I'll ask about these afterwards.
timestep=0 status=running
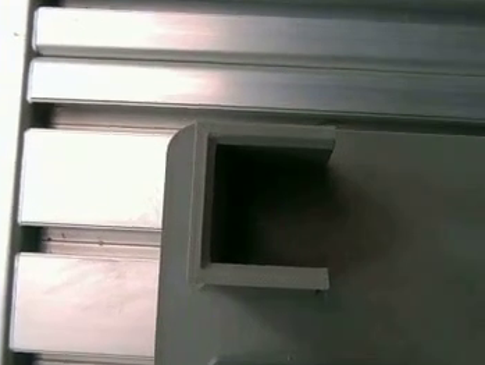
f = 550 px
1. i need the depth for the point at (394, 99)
Somewhere near 17.6 cm.
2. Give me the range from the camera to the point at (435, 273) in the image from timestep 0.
The point at (435, 273) in the image from timestep 0 sits about 16.1 cm away.
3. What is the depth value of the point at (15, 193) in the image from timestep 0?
About 17.9 cm from the camera.
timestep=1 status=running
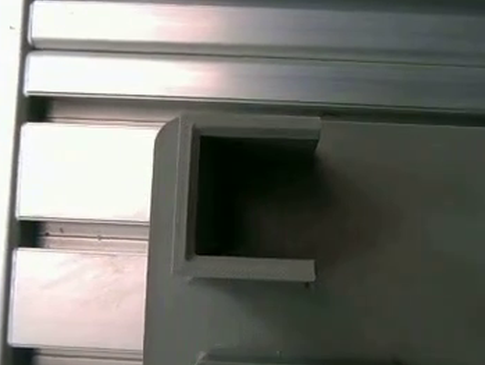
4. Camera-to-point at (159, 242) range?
Its depth is about 16.8 cm.
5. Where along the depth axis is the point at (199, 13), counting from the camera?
Close to 18.4 cm.
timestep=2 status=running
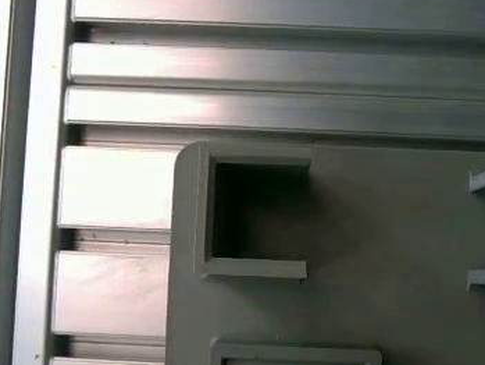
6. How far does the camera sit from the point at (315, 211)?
Roughly 20.1 cm.
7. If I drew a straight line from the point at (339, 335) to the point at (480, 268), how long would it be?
~5.6 cm
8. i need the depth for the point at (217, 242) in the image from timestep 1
About 15.9 cm from the camera.
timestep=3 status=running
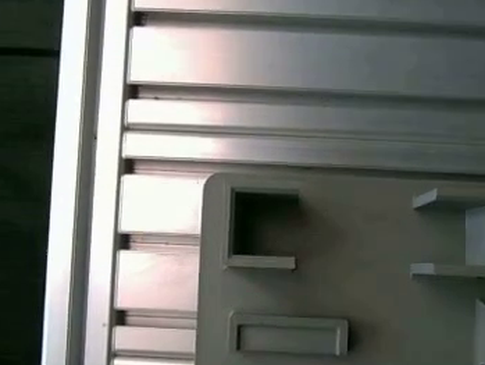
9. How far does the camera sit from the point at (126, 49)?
I'd estimate 30.5 cm.
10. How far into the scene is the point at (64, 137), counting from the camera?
29.8 cm, roughly.
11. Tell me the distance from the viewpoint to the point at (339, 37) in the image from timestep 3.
30.0 cm or so.
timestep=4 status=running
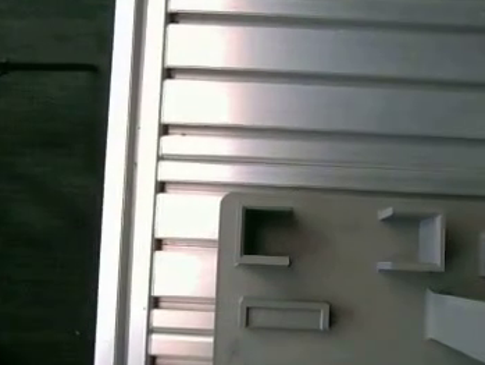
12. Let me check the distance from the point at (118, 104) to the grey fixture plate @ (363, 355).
They're about 23.9 cm apart.
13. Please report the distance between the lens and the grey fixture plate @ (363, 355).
Around 35.6 cm.
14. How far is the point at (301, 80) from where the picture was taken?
The point at (301, 80) sits about 39.2 cm away.
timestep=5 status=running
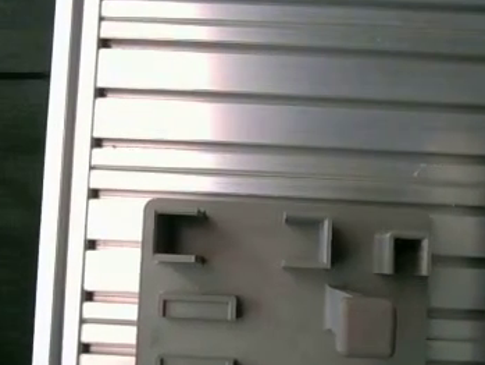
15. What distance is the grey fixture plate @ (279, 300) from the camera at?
The depth is 41.0 cm.
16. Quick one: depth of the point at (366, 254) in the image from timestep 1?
Roughly 16.4 cm from the viewpoint.
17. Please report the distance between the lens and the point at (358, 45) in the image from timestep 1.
18.0 cm or so.
